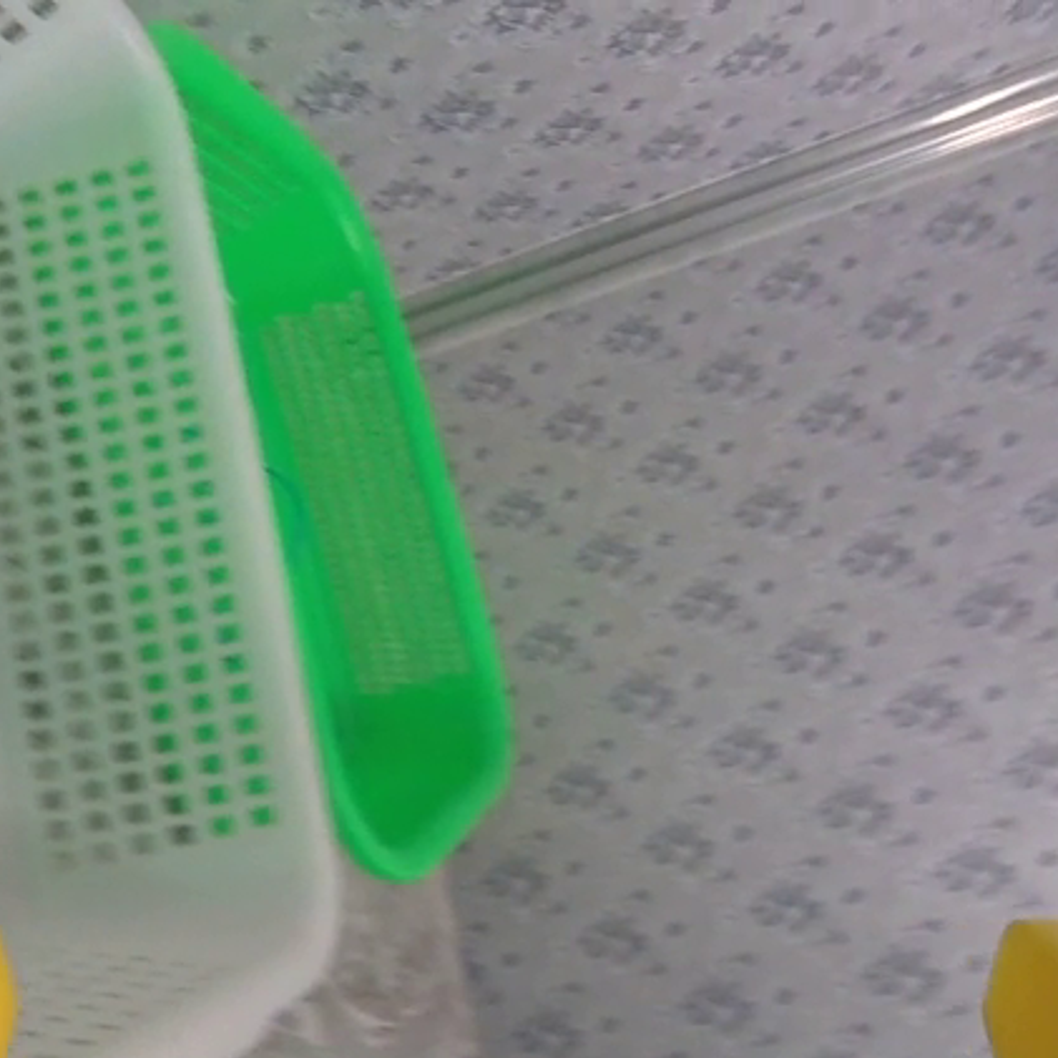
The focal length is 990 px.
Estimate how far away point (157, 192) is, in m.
0.36
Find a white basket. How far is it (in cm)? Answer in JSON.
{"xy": [99, 785], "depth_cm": 33.2}
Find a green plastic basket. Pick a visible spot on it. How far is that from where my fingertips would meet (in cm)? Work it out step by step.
Where the fingertips would meet: at (496, 975), depth ~ 9.3 cm
Green plastic basket: at (400, 654), depth ~ 61.3 cm
Ahead = object depth - fingertip depth = 61.3 - 9.3 = 52.0 cm
Right of the fingertips ~ -5.2 cm
Down from the fingertips ~ -0.4 cm
Straight-line distance = sqrt(ahead**2 + right**2 + down**2) = sqrt(52.0**2 + (-5.2)**2 + (-0.4)**2) = 52.3 cm
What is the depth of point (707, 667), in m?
0.75
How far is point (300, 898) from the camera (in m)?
0.32
